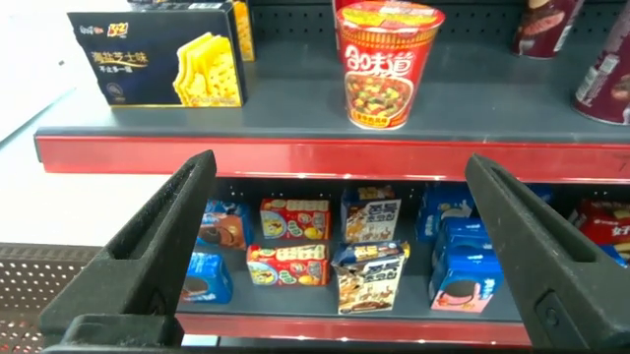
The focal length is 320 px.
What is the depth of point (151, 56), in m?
0.313
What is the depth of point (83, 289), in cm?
6.8
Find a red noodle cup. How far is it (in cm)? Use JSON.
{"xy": [388, 29], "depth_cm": 24.3}
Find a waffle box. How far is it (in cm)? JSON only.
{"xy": [160, 47], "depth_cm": 30.8}
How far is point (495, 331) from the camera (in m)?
0.554
